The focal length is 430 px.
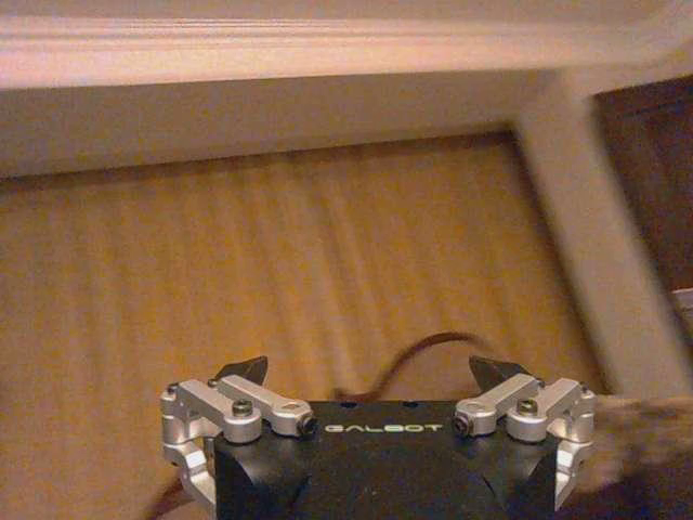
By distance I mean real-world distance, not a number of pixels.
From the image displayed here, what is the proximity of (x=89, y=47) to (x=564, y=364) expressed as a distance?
3.02m

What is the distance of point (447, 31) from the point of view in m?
2.08

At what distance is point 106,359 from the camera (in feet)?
6.68

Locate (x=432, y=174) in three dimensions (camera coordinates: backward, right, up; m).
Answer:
(-2.863, 0.566, 0.606)

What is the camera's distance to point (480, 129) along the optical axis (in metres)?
2.89

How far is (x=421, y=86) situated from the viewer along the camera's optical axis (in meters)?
2.12

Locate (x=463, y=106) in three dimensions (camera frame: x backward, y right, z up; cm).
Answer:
(-248.2, 67.5, 92.5)

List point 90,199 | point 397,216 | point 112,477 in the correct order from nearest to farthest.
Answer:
point 112,477
point 90,199
point 397,216

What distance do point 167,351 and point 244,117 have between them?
121.0 cm

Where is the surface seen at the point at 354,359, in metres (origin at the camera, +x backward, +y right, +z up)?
(-2.376, 0.035, -0.523)

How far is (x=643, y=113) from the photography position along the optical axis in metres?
2.09

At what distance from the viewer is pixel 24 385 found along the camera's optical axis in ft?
6.30

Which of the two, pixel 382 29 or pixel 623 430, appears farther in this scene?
pixel 382 29

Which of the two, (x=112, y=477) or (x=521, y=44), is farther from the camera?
(x=521, y=44)

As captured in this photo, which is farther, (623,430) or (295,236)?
(295,236)

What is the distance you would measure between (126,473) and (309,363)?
986 mm

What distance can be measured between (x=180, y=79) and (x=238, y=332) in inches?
48.29

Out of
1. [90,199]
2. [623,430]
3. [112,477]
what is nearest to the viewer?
[623,430]

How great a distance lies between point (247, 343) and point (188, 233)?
0.68 meters

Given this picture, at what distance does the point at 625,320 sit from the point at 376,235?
1.41 m

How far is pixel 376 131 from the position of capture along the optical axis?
255.9 cm

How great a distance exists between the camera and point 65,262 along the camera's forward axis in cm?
209.5

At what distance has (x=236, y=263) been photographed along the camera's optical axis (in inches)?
91.68
